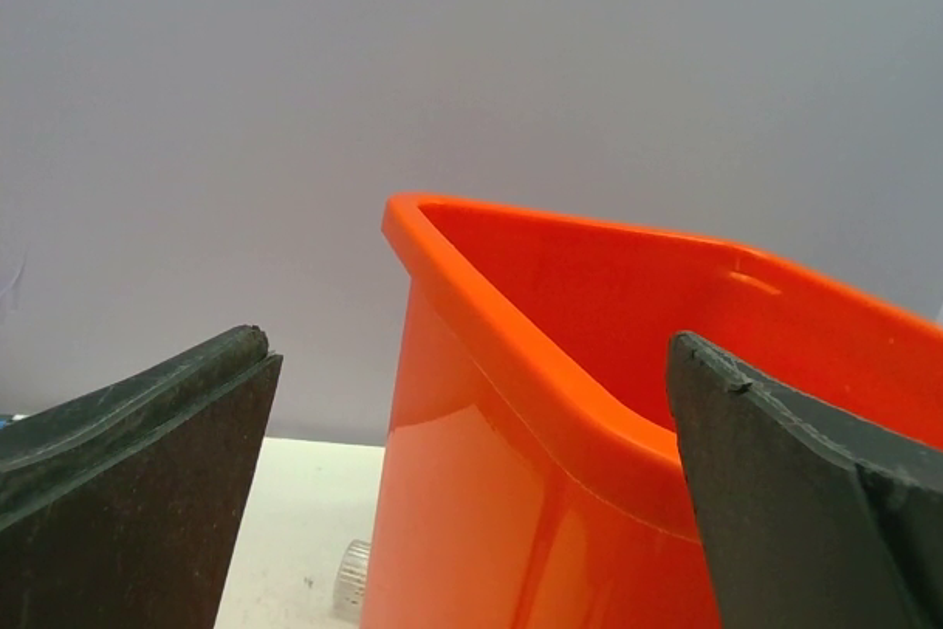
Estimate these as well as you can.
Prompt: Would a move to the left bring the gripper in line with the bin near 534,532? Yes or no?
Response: No.

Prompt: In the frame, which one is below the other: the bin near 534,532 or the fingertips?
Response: The bin near 534,532.

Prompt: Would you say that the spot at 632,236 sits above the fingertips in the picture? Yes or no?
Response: Yes.

